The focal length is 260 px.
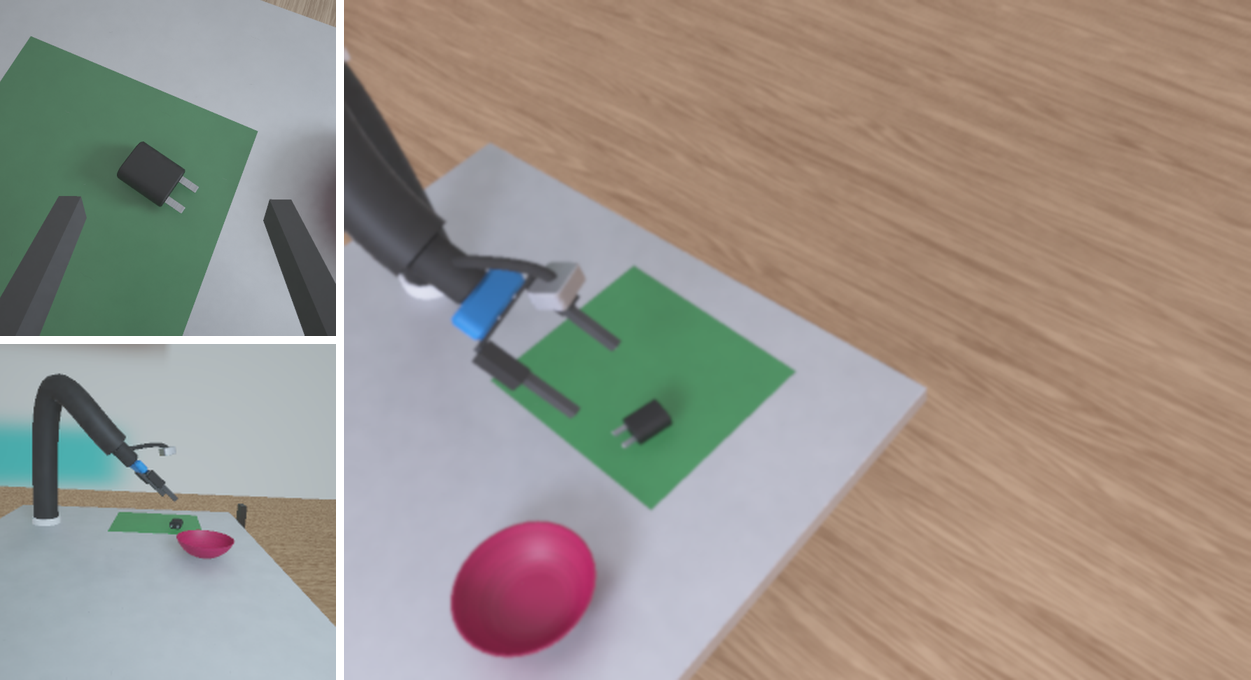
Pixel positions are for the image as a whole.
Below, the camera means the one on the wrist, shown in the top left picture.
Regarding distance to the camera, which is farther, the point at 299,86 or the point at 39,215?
the point at 299,86

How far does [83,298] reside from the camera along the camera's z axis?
22.1 centimetres

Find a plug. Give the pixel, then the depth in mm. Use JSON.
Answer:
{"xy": [154, 175], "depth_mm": 219}

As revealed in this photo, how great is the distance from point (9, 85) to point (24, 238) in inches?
5.91

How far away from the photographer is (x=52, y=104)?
0.849ft

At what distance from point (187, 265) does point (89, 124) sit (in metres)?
0.163

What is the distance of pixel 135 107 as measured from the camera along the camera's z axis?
0.260 metres

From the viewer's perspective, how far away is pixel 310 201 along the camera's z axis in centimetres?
24.3

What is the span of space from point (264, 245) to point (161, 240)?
96 millimetres

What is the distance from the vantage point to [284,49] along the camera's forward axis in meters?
0.281

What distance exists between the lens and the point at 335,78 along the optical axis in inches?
10.79

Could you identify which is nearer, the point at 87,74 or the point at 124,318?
the point at 124,318

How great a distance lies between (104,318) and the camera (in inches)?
8.56

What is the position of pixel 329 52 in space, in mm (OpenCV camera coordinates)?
(181, -130, 281)

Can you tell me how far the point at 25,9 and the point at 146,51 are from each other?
13.8cm

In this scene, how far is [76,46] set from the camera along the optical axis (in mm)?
274

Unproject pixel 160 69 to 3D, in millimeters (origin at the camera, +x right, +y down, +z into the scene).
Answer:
(-7, -103, 271)
